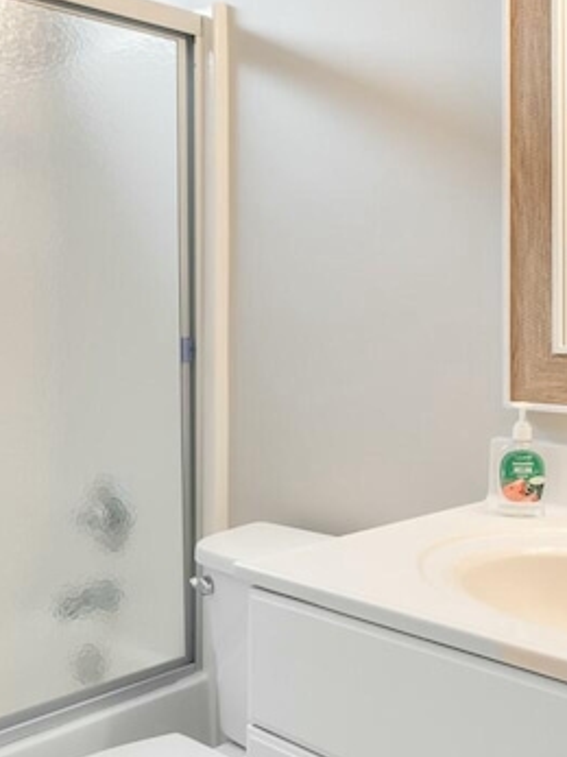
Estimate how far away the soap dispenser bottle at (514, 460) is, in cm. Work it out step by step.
Endpoints: (520, 407), (515, 513)
Actual size ≈ 14.9 cm
Size in pixels = √((520 − 515)² + (513 − 407)²) = 106 px
Focal length ≈ 940 px
Distance = focal length × actual size / size in pixels = 940 × 14.9 / 106 = 132.1 cm
